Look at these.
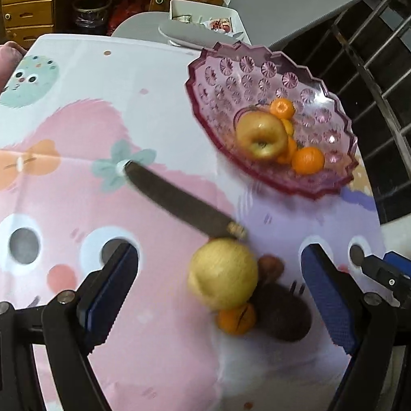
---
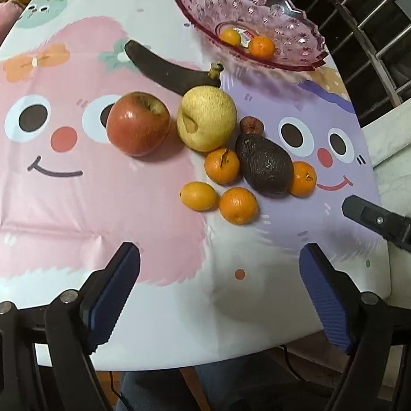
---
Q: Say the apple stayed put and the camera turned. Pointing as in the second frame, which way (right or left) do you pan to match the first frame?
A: left
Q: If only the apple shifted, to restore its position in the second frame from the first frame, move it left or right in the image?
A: left
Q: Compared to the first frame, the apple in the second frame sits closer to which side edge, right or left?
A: left
